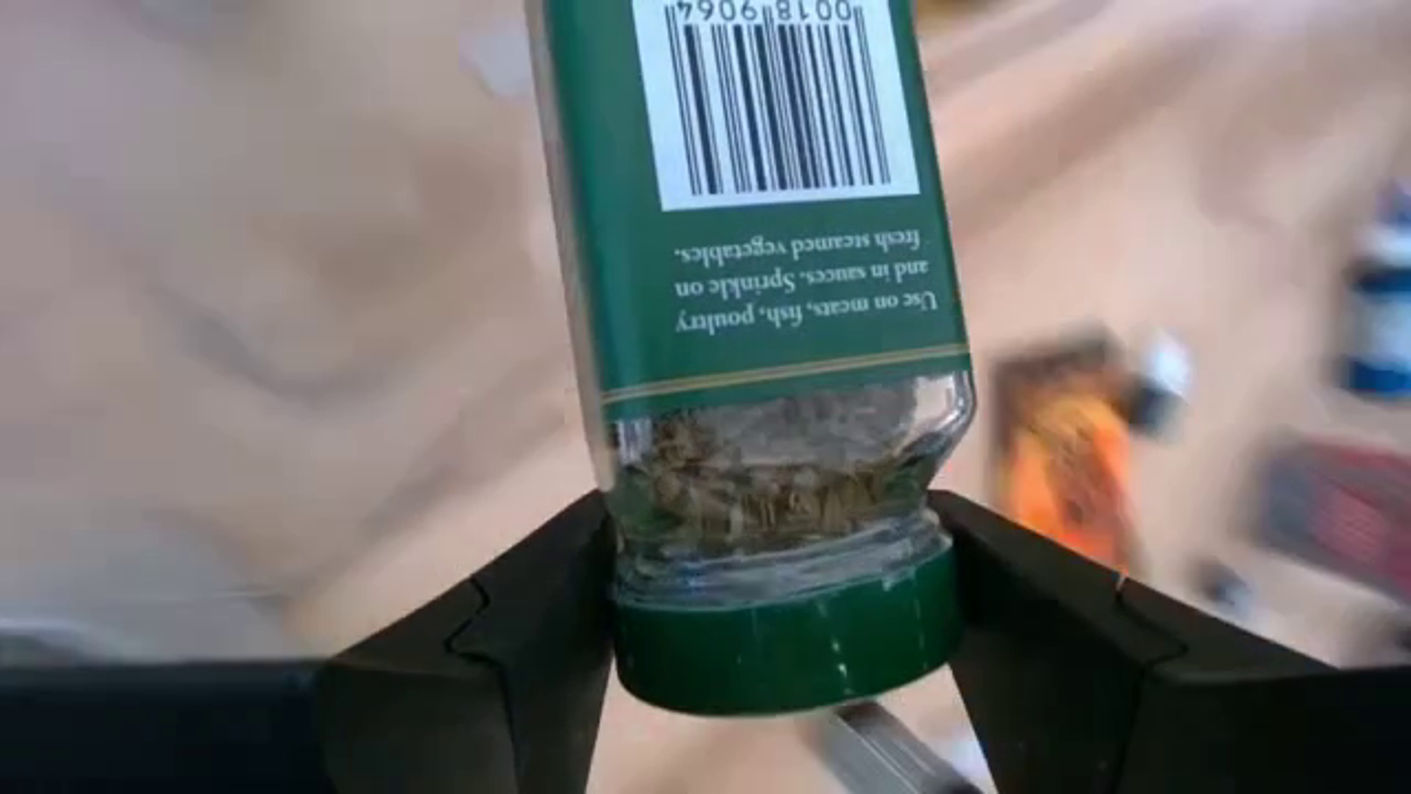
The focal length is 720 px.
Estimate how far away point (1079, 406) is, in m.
0.331
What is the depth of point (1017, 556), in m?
0.080
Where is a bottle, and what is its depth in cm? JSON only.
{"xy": [1370, 371], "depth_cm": 41.6}
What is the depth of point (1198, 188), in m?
0.346
